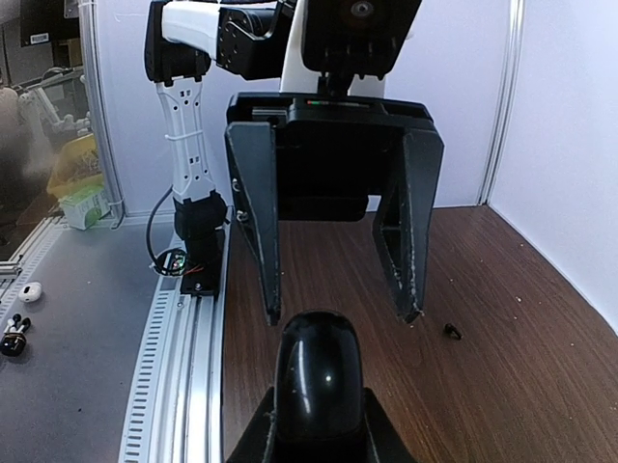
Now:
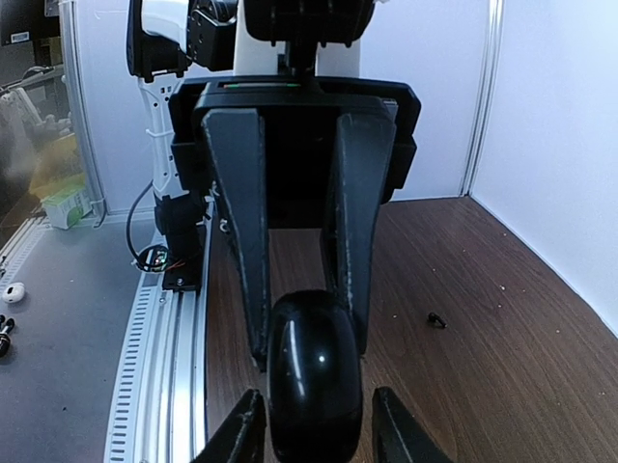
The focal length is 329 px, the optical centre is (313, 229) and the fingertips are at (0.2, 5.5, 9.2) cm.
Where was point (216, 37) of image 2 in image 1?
[253, 49]
